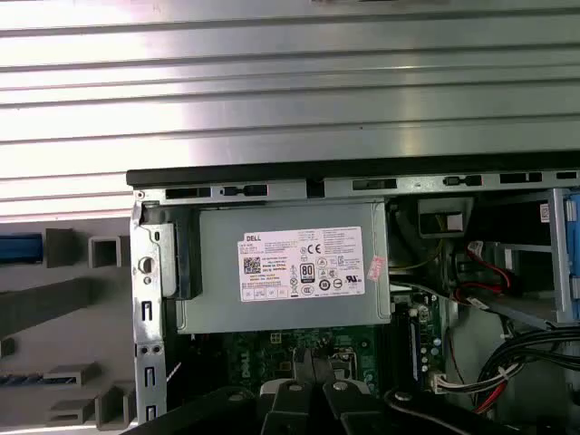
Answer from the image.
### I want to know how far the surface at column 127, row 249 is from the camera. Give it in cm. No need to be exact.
around 34 cm

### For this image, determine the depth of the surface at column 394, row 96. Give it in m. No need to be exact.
around 0.39 m

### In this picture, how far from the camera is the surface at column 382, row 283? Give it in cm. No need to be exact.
around 22 cm

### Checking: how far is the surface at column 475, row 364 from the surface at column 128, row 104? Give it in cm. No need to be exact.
around 46 cm

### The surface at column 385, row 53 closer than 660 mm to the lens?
yep

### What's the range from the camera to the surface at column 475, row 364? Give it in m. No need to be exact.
around 0.37 m

